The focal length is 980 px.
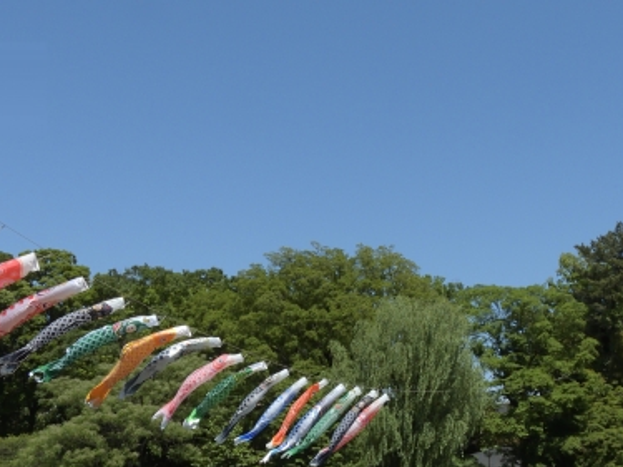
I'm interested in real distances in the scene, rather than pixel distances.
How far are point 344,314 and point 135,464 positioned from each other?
14.5 meters

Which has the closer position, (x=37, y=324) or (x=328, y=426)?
(x=328, y=426)

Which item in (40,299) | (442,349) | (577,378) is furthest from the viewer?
(577,378)

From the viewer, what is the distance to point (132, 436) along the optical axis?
50.0m

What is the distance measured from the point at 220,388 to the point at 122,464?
21.8 metres

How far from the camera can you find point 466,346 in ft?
160

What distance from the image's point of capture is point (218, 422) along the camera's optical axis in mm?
53261

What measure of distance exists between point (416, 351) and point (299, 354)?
39.8 ft

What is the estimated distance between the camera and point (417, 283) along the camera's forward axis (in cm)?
6154

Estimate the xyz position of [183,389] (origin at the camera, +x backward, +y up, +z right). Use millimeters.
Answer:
(-29369, -4676, -3817)

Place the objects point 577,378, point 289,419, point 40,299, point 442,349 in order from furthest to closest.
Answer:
point 577,378 > point 442,349 > point 289,419 > point 40,299

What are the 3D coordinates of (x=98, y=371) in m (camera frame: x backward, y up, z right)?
(-54.26, -7.59, -11.63)

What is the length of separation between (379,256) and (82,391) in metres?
21.3

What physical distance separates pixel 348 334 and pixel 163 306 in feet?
49.4

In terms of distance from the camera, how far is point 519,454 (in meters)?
56.2

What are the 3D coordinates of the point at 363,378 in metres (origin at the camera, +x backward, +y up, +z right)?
(-47.20, -7.02, 2.50)

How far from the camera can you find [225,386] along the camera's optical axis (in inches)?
1155

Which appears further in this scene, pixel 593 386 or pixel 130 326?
pixel 593 386

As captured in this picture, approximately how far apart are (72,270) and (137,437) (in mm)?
16531

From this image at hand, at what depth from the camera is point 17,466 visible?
5043 centimetres

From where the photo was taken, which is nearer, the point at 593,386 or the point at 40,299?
the point at 40,299

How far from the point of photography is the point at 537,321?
5661 cm

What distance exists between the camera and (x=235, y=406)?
53.3 meters
